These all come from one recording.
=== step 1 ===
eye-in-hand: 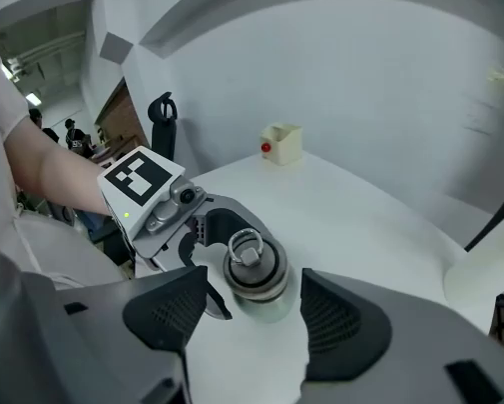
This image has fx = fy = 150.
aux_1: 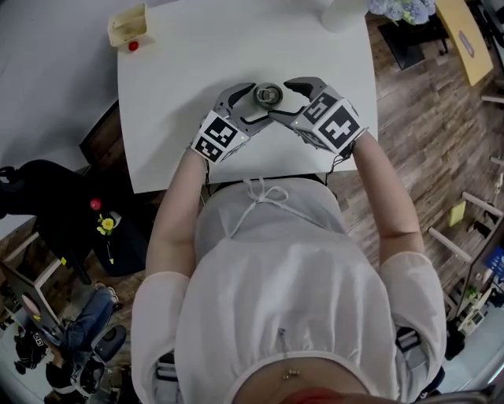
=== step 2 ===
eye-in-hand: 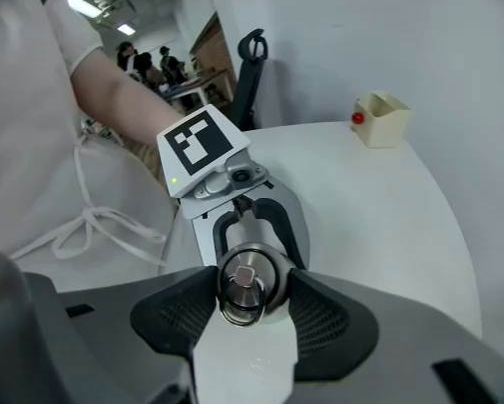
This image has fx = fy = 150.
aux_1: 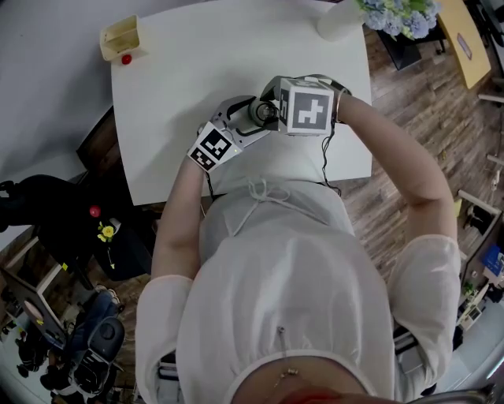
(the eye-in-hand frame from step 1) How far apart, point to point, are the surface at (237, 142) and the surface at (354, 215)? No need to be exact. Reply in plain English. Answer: The segment joining the surface at (237, 142) and the surface at (354, 215) has a length of 78 centimeters.
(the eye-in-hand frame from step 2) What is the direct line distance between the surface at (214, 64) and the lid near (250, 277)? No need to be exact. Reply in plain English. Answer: A straight line from the surface at (214, 64) to the lid near (250, 277) would be 321 centimeters long.
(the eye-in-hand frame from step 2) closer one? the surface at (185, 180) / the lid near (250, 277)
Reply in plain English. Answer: For the surface at (185, 180) versus the lid near (250, 277), closer to the camera is the lid near (250, 277).
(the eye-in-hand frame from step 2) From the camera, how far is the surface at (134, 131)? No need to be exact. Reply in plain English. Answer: The camera sees the surface at (134, 131) at a depth of 23 centimeters.
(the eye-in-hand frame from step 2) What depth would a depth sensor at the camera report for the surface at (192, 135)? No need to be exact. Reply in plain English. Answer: The camera sees the surface at (192, 135) at a depth of 14 centimeters.
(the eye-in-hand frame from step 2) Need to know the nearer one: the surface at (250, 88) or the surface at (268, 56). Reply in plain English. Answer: Of the surface at (250, 88) and the surface at (268, 56), the one in front from the camera's view is the surface at (250, 88).
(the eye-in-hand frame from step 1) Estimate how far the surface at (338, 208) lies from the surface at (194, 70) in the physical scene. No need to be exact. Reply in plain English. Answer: Taking depth into account, the surface at (194, 70) and the surface at (338, 208) are 105 centimeters apart.
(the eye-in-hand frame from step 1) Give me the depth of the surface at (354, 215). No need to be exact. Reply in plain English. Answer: By my estimate, the surface at (354, 215) is 30 centimeters from the camera.
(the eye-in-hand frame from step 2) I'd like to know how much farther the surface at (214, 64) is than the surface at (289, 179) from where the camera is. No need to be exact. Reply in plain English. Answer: Along the optical axis, the surface at (214, 64) is offset behind the surface at (289, 179) by 172 centimeters.
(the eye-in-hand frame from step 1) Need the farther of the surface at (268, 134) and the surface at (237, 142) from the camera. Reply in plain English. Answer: Of the surface at (268, 134) and the surface at (237, 142), the one sitting further away is the surface at (237, 142).
